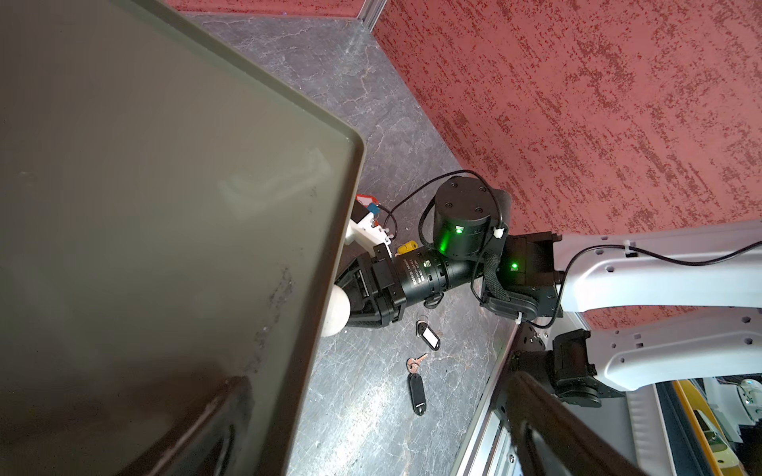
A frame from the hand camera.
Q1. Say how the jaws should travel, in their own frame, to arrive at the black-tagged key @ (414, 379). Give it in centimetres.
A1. It's 5.1 cm right, 24.8 cm down and 18.6 cm forward.

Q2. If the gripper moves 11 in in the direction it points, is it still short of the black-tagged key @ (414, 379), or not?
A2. no

